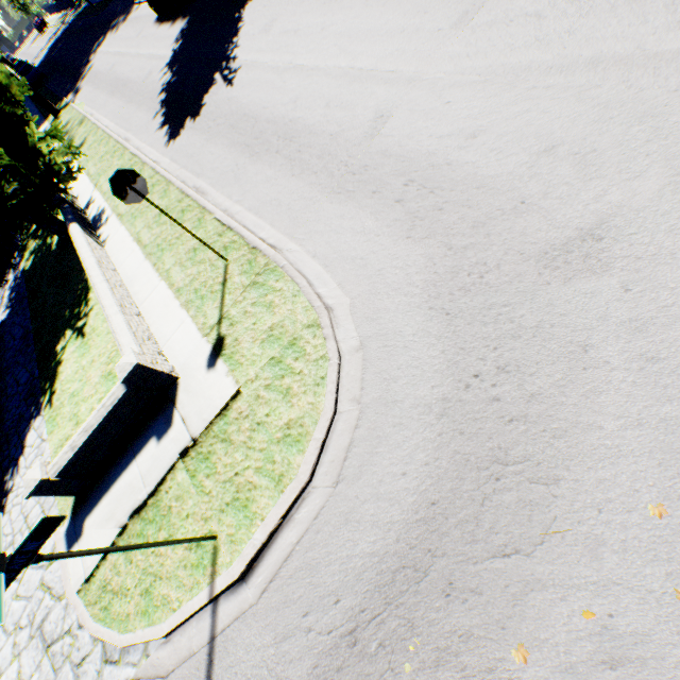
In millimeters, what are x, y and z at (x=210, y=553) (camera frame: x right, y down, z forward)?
(-1740, 2871, 4582)

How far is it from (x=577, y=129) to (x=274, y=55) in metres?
9.36

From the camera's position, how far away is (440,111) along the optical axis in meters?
5.85

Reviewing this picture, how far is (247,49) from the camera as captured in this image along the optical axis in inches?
444

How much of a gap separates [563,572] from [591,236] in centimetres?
346

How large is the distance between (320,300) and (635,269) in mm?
3923

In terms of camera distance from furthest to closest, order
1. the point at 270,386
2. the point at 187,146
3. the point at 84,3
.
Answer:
the point at 84,3 > the point at 187,146 > the point at 270,386

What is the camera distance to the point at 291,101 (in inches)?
334

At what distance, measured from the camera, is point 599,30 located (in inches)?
193

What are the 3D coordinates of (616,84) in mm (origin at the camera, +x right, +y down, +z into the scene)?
(3631, -3353, 4461)

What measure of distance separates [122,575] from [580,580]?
6.00m

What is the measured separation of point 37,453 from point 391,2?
1338 centimetres

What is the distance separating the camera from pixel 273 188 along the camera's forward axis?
7.41 meters

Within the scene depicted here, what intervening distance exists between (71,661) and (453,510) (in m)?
6.18

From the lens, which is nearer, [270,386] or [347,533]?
[347,533]

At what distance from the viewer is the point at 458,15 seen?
6.62 metres

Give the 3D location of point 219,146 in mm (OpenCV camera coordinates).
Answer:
(-3370, -5418, 9500)

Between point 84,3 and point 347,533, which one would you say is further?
point 84,3

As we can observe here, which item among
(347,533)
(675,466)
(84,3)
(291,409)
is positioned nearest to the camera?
(675,466)

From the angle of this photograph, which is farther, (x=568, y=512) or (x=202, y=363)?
(x=202, y=363)

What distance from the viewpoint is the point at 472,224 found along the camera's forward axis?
15.4 feet

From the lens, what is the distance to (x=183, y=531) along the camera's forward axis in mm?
4930

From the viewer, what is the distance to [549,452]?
3.31m
